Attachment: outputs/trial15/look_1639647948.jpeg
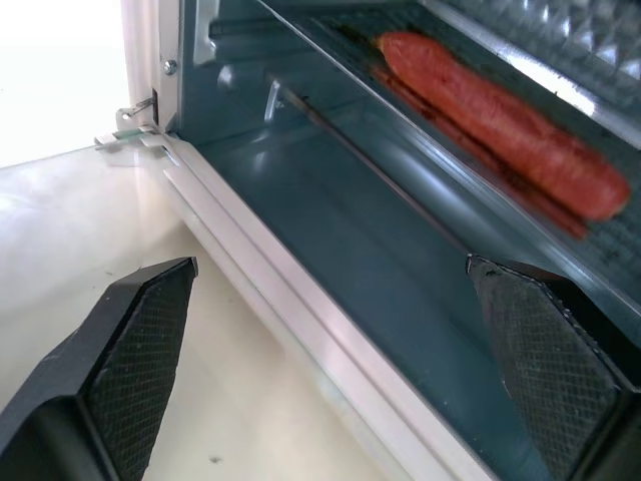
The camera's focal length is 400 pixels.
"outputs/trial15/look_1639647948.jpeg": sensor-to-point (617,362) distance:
6 centimeters
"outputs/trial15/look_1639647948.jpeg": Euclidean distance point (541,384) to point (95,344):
8 centimeters
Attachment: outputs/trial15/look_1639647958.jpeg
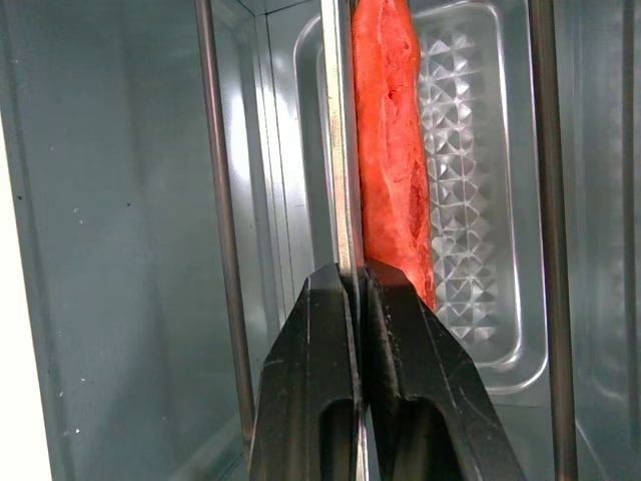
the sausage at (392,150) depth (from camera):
9 centimeters
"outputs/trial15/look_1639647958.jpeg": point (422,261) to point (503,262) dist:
16 centimeters
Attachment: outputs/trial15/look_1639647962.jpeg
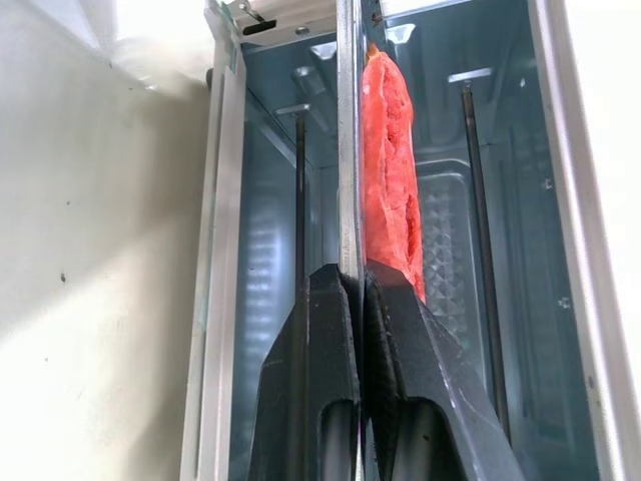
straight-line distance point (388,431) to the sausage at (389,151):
7 centimeters
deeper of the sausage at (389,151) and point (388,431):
The sausage at (389,151)
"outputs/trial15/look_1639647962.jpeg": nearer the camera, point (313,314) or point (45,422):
Point (313,314)
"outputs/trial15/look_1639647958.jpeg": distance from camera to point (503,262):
23 centimeters
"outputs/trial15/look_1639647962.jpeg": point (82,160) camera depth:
21 centimeters
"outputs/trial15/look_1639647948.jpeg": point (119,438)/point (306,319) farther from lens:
Point (306,319)
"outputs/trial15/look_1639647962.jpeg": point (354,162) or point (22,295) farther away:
Point (22,295)
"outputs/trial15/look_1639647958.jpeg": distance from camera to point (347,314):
7 centimeters
